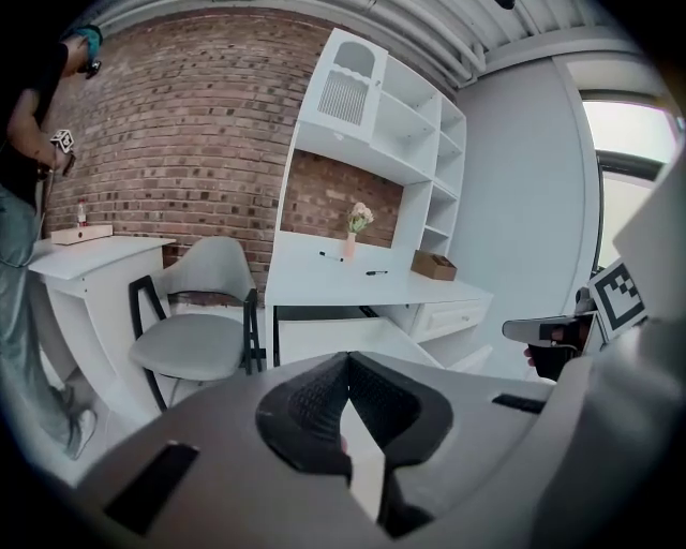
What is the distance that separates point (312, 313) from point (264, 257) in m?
0.467

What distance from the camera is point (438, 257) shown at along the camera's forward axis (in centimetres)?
81.3

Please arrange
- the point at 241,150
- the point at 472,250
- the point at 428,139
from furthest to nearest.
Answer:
the point at 472,250
the point at 428,139
the point at 241,150

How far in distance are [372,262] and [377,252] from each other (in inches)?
7.58

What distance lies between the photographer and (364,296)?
353 mm

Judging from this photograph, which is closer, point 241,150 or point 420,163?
point 241,150

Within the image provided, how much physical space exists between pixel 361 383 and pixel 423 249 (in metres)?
1.181

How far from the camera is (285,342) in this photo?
328 millimetres

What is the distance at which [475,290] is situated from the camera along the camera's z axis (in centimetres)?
71.4

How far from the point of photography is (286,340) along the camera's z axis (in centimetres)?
33.5

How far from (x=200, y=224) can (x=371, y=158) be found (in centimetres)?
91.8

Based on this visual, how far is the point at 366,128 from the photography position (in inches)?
20.76

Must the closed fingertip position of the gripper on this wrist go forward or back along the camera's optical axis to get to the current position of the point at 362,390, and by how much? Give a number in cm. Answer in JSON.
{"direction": "back", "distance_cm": 2.3}

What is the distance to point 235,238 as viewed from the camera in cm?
75.3

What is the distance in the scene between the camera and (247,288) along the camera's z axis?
2.057ft

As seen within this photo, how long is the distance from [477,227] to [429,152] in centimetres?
53.3

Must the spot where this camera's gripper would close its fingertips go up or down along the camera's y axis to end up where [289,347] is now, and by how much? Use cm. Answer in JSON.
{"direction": "down", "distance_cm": 10.9}

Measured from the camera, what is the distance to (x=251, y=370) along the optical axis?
0.464 meters

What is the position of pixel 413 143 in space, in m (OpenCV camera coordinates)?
(0.436, -0.820, 0.824)

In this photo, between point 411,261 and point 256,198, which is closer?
point 256,198

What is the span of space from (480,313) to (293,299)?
2.879 feet

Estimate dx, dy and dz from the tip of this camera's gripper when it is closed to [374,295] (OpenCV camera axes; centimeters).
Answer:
(6.3, 0.2, 26.4)

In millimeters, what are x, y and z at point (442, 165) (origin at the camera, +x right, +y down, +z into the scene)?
(700, -764, 936)

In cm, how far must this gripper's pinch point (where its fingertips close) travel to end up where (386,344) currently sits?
38.8

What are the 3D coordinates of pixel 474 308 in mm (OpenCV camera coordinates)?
(571, 160, 594)

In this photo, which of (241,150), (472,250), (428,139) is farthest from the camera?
(472,250)

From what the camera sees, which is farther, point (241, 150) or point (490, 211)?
point (490, 211)
